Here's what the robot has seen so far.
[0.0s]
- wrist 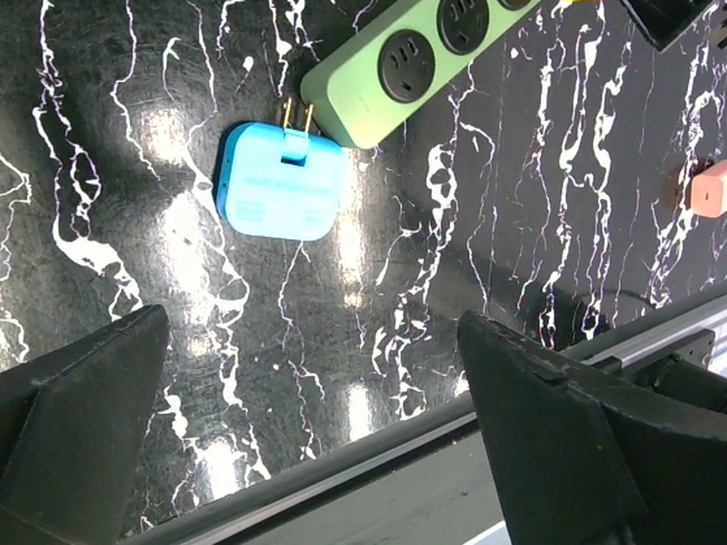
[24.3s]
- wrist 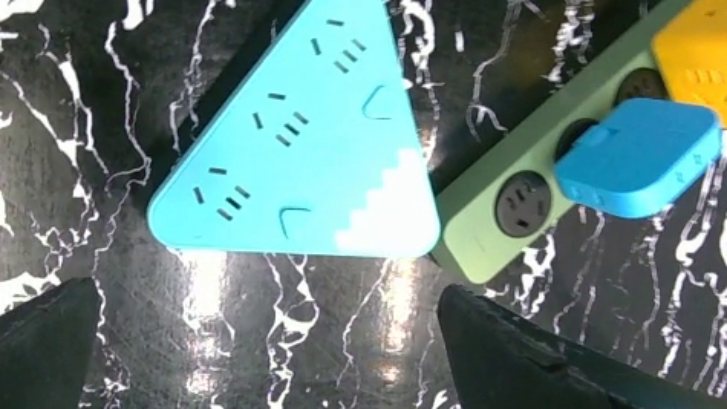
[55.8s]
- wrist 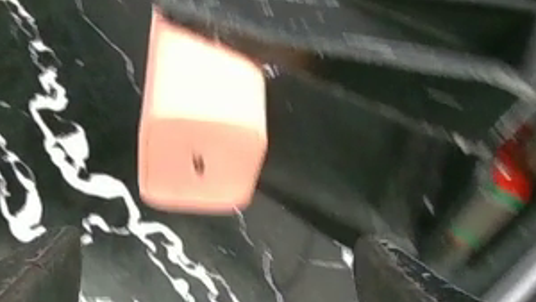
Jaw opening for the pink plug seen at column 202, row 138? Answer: around 0.027 m
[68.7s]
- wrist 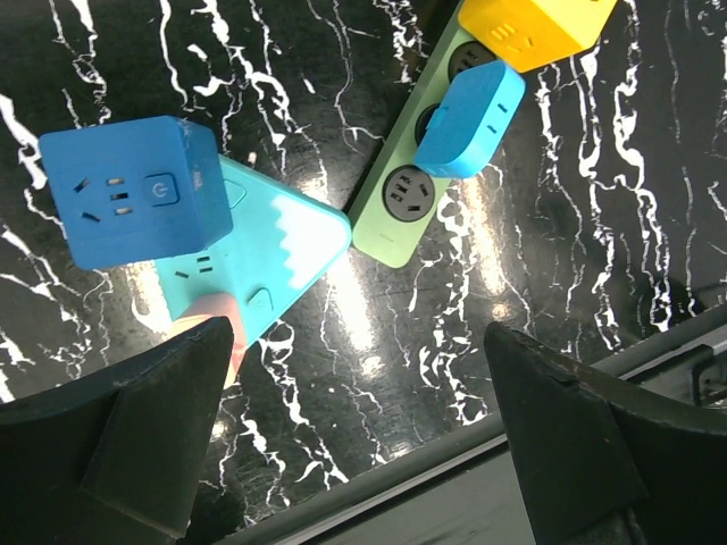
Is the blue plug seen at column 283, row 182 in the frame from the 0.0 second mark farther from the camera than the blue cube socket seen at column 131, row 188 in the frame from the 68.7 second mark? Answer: yes
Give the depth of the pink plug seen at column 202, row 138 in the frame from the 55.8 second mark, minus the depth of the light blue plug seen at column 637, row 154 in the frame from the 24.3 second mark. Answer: -0.125 m
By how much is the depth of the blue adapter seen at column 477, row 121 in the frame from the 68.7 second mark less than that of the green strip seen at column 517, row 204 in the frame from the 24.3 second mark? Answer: 0.084 m
